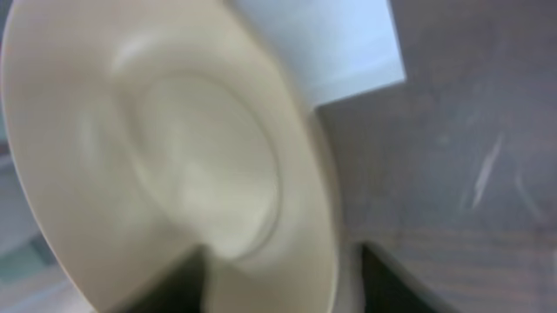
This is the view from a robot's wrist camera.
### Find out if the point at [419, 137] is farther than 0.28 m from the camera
no

